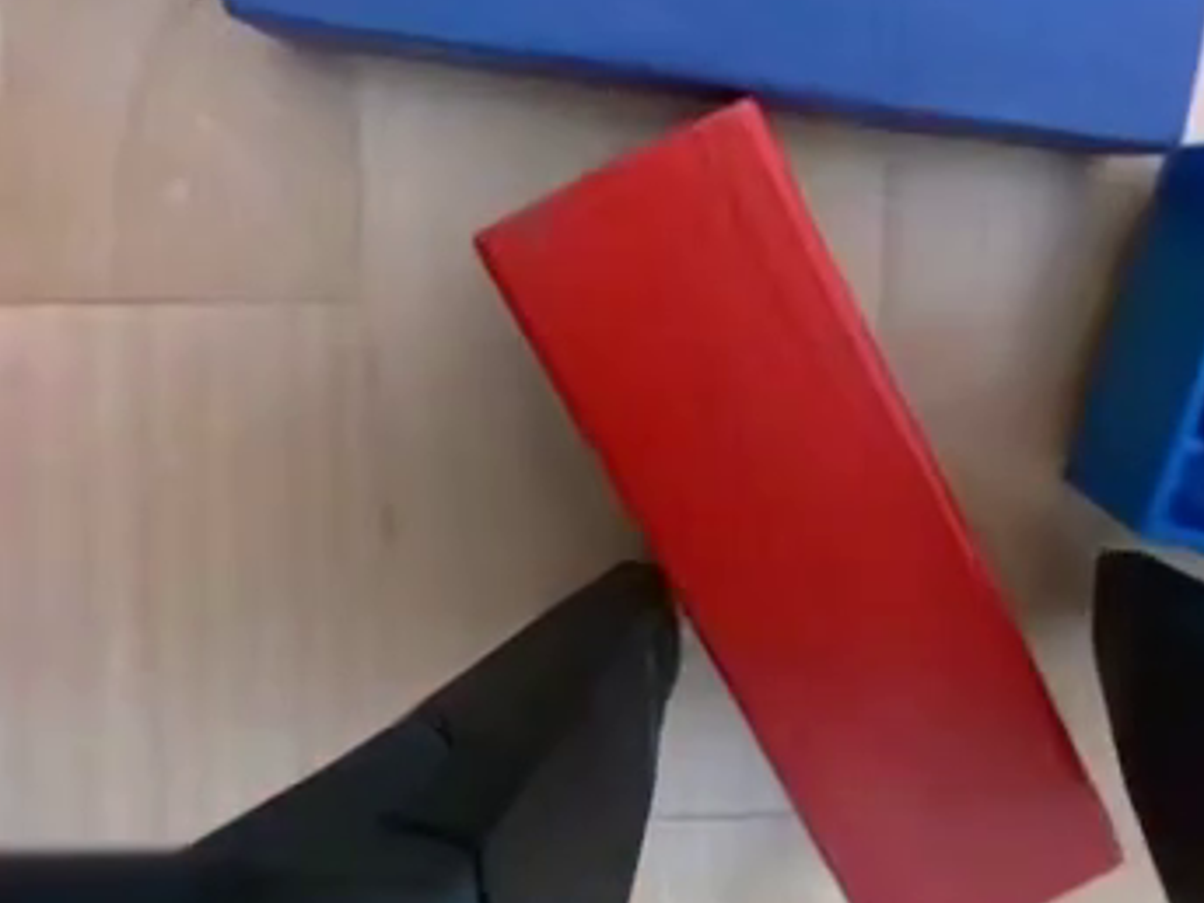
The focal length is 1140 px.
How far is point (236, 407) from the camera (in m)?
0.087
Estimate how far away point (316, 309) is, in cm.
8.6
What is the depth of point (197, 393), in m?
0.087
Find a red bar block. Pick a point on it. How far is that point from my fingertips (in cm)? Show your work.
Where the fingertips would meet: at (865, 605), depth ≈ 10.9 cm
Red bar block: at (666, 278), depth ≈ 7.5 cm
Forward = object depth - fingertip depth = 7.5 - 10.9 = -3.4 cm
Right of the fingertips ≈ -1.6 cm
Down from the fingertips ≈ -2.7 cm
Total distance = √(forward² + right² + down²) = √((-3.4)² + (-1.6)² + (-2.7)²) = 4.6 cm
